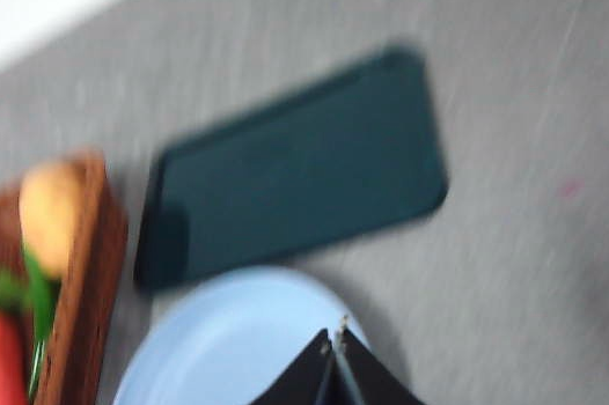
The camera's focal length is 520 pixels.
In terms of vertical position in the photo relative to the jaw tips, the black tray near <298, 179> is further up.
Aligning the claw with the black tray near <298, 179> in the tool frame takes 28mm left and 27mm down.
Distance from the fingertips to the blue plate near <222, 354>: 262mm.
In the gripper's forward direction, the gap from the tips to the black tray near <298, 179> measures 280mm.
